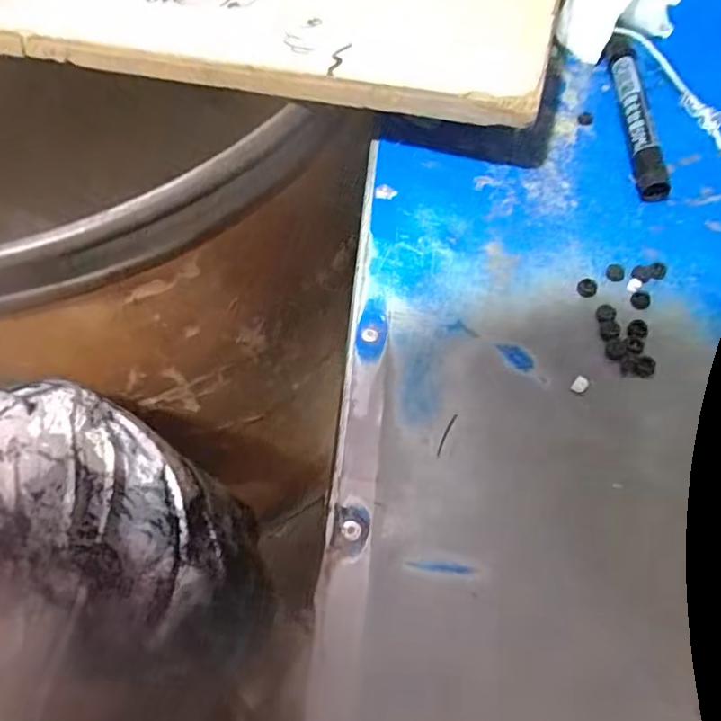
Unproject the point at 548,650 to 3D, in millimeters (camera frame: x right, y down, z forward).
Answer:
(64, 98, 188)

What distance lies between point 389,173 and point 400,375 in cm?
11.8

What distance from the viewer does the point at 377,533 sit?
20.2 centimetres

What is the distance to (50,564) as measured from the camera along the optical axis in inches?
10.33

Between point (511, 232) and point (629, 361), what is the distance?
0.085 metres

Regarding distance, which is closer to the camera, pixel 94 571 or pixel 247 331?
pixel 94 571

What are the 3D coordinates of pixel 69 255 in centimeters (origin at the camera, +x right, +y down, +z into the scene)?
(-13.6, -4.9, 26.2)

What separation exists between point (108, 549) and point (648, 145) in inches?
13.83

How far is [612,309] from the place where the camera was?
25.0 centimetres

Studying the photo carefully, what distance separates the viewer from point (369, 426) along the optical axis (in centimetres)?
22.5

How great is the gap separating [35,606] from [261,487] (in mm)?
325

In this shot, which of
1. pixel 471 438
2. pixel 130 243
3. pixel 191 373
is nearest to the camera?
pixel 471 438

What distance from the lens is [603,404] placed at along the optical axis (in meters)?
0.232

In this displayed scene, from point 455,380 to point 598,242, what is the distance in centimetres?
11.0

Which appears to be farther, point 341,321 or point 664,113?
point 341,321

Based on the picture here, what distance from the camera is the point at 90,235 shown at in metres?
0.258

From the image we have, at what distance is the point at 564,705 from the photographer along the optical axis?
0.181 m

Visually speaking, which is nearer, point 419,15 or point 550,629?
point 550,629

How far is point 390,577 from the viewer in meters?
0.196

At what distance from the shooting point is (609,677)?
18.6 centimetres

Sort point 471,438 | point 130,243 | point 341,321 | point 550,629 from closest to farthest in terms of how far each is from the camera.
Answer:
point 550,629 < point 471,438 < point 130,243 < point 341,321

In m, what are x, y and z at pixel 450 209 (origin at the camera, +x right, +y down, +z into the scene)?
(0.046, -0.076, 0.283)

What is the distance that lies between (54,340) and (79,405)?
0.127 ft
